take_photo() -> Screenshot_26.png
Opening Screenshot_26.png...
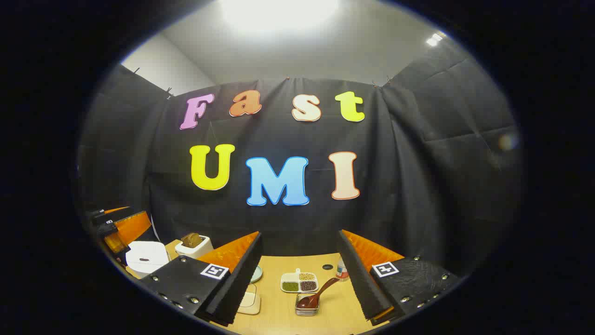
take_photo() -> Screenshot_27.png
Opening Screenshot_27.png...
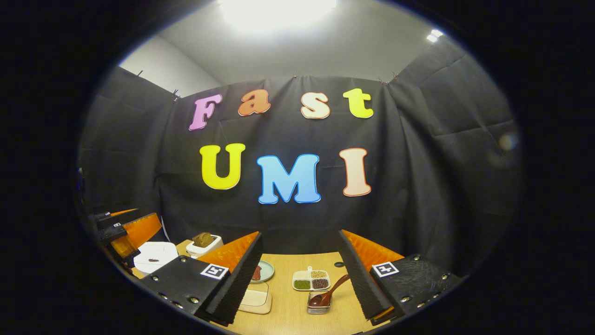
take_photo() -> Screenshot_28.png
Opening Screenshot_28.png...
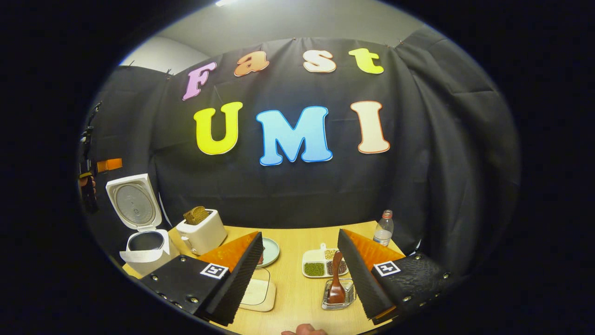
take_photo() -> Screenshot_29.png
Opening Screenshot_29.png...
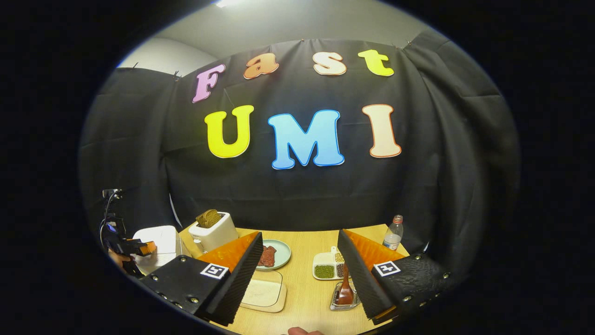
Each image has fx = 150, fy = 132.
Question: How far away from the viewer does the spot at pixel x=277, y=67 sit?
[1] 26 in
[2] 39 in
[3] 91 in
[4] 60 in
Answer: [1] 26 in

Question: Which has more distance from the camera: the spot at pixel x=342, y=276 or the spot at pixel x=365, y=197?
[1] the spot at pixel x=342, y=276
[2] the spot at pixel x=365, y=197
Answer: [2] the spot at pixel x=365, y=197

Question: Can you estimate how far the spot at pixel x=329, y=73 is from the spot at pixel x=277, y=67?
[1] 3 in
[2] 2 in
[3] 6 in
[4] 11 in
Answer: [4] 11 in

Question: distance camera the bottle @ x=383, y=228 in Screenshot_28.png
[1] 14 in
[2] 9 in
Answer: [1] 14 in

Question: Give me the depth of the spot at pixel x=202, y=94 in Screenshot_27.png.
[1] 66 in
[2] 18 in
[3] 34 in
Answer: [3] 34 in

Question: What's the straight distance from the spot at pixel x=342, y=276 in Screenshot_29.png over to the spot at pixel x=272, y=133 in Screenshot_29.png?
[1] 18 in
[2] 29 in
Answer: [2] 29 in

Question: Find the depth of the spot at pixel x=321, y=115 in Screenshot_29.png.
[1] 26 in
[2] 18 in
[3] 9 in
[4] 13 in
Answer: [1] 26 in

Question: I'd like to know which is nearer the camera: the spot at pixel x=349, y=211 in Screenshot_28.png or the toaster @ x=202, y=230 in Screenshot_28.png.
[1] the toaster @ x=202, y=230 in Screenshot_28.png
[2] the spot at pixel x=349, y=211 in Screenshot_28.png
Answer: [1] the toaster @ x=202, y=230 in Screenshot_28.png

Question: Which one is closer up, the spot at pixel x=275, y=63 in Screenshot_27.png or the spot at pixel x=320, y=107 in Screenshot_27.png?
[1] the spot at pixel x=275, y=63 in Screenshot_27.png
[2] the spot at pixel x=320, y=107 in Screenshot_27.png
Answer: [2] the spot at pixel x=320, y=107 in Screenshot_27.png

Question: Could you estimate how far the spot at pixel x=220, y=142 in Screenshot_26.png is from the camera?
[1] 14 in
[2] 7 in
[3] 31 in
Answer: [3] 31 in

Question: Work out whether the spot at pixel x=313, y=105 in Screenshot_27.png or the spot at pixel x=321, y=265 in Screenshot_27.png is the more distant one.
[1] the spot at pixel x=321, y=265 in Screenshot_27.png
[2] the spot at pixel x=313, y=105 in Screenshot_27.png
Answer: [2] the spot at pixel x=313, y=105 in Screenshot_27.png

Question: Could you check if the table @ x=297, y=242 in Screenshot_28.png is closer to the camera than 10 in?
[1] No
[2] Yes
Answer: [1] No

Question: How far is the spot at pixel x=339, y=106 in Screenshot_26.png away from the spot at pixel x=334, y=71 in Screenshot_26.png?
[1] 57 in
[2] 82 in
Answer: [1] 57 in

